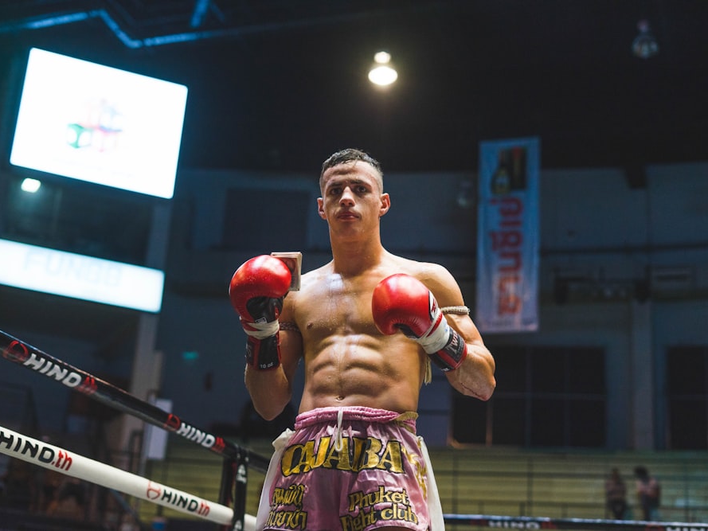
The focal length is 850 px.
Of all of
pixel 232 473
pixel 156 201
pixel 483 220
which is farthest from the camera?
pixel 483 220

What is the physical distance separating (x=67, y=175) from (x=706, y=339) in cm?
1074

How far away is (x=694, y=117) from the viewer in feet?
41.5

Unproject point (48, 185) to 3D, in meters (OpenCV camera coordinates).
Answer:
(-4.62, -1.20, 12.81)

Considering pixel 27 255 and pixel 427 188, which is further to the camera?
pixel 427 188

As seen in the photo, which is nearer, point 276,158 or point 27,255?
point 27,255

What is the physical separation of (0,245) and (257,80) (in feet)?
13.7

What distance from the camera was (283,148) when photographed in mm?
15564

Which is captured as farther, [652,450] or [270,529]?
[652,450]

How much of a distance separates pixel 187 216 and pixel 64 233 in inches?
116

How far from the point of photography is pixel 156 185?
9.22 meters

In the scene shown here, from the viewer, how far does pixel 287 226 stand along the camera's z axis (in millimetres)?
16283

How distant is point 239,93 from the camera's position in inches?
503

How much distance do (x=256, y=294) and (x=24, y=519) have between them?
549 centimetres

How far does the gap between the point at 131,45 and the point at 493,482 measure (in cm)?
832

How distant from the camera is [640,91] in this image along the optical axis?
1217cm

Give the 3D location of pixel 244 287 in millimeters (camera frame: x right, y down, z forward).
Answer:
(-283, 57, 2184)

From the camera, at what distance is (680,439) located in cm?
1393

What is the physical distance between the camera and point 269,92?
12.5 metres

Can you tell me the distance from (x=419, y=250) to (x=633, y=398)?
15.0 ft

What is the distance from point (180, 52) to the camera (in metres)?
11.6

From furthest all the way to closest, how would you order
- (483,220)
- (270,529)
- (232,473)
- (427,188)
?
(427,188), (483,220), (232,473), (270,529)

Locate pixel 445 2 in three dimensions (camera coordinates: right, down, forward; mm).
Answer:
(1046, -3000, 9678)
